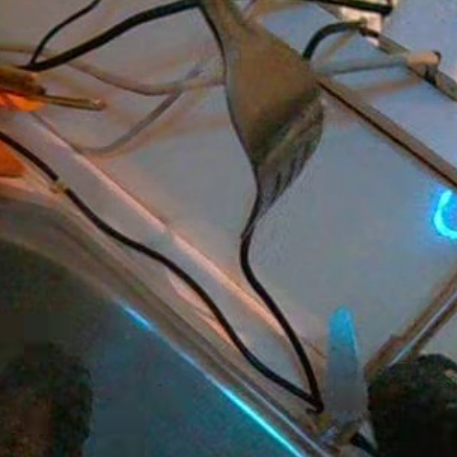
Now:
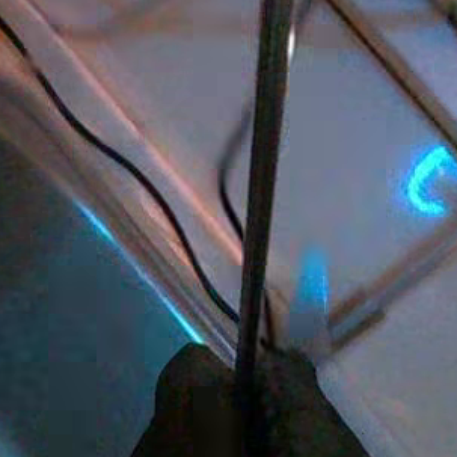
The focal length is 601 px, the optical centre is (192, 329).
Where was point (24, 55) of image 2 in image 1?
[54, 178]
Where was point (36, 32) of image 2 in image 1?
[61, 156]
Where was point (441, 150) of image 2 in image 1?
[446, 193]
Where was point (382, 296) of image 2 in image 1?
[415, 340]
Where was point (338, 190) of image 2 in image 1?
[356, 247]
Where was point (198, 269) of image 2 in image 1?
[237, 341]
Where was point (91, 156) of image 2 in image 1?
[124, 256]
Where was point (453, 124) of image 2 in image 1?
[452, 169]
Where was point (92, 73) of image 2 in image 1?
[115, 181]
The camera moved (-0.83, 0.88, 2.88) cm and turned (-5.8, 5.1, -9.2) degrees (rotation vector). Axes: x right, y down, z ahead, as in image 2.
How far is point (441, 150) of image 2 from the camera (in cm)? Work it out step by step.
Same point in image 1: (446, 193)
Lens distortion: small
Without the rotation = (446, 193) rotated by (5.8, -5.1, 9.2) degrees = (413, 172)
Shift in x = 413 - 441 = -28 px
Pixels from centre = 413 - 192 = 221 px
Depth = (focal length * move right - pixels from centre * move ahead) / shift = (601 * (-0.83) - 221 * 2.88) / (-28) = (-498.83 - 636.48) / (-28) = -1135.31 / (-28) = 40.5 cm
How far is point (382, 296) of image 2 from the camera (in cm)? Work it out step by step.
Same point in image 1: (415, 340)
Lens distortion: small
Without the rotation = (415, 340) rotated by (5.8, -5.1, 9.2) degrees = (357, 310)
Shift in x = 357 - 382 = -25 px
Pixels from centre = 357 - 192 = 165 px
Depth = (focal length * move right - pixels from centre * move ahead) / shift = (601 * (-0.83) - 165 * 2.88) / (-25) = (-498.83 - 475.2) / (-25) = -974.03 / (-25) = 39.0 cm
